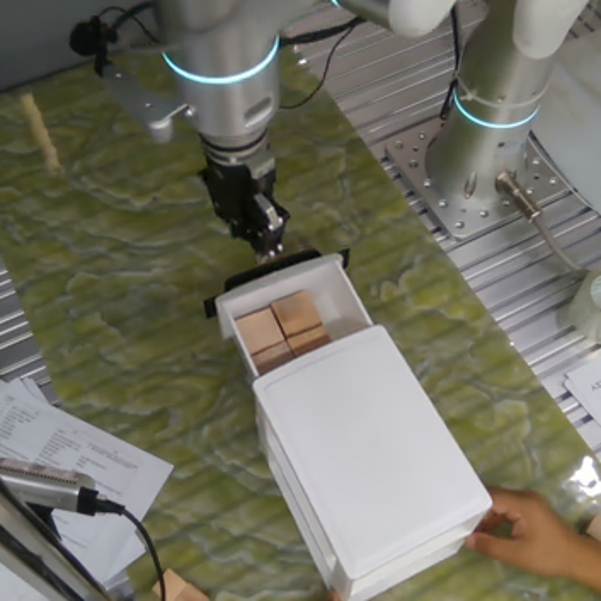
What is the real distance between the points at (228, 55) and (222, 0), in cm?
5.4
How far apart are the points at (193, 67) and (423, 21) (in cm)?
18.9
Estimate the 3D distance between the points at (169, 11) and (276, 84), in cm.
13.4
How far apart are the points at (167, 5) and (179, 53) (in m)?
0.05
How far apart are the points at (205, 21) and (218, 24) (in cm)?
1.1
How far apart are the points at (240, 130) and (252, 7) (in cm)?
13.0
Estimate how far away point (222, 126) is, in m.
0.71
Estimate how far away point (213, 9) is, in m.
0.59
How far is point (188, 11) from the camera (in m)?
0.59
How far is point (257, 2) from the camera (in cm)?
60.5
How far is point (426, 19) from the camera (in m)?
0.62
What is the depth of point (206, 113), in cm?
69.2
